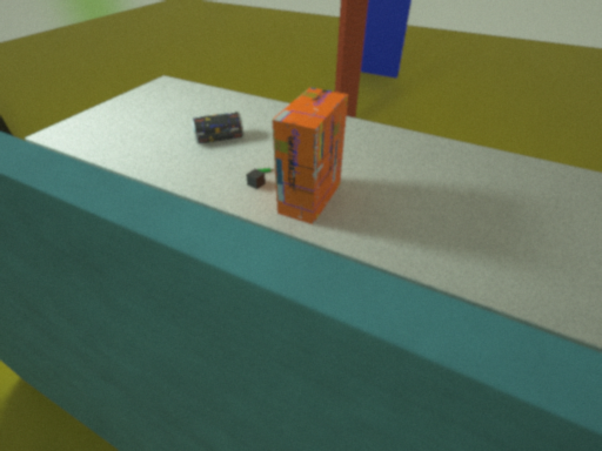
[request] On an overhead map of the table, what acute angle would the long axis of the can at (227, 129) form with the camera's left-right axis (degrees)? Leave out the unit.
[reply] 18
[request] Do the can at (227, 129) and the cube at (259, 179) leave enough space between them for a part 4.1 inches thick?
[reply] yep
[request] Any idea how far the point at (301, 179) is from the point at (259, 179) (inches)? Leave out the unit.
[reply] 6.4
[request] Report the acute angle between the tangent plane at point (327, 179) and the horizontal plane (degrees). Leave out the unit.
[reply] 90
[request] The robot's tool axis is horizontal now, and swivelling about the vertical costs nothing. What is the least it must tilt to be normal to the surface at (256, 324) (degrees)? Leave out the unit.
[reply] 0
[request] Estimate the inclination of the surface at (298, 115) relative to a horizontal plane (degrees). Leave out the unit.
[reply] 0
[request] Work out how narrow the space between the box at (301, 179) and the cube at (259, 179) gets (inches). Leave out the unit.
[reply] 2.8
